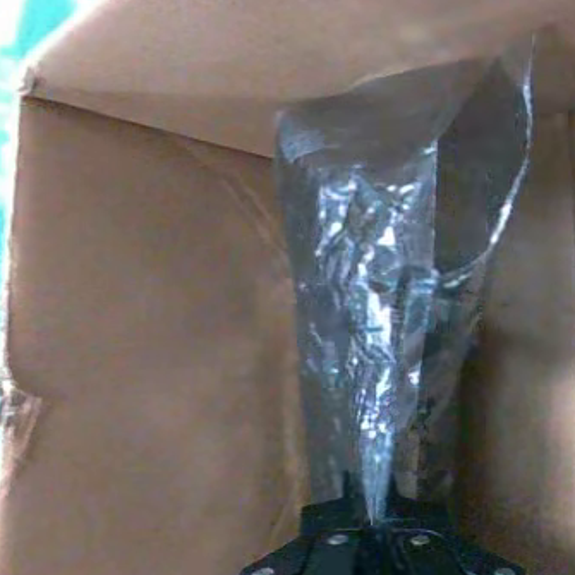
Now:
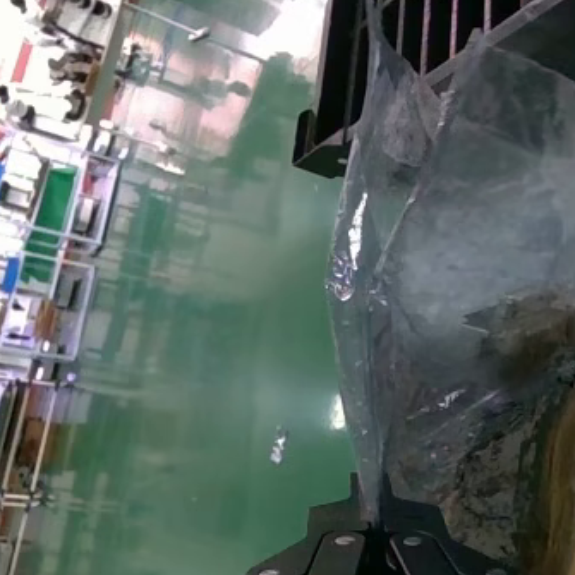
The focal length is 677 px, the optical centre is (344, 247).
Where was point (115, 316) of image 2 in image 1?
out of view
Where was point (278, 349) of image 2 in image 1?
hidden
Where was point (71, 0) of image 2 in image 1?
out of view
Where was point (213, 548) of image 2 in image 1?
hidden
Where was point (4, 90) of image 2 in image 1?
out of view
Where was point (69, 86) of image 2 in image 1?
out of view
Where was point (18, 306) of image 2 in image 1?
out of view
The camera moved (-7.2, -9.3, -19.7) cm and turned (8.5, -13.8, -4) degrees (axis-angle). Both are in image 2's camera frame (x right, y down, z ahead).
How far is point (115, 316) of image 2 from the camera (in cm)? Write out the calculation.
Match in image 1: out of view, so can't triangulate
Estimated depth ≈ 566.0 cm
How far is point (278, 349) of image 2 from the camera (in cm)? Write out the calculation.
Match in image 1: hidden, so can't triangulate
Estimated depth ≈ 290.1 cm
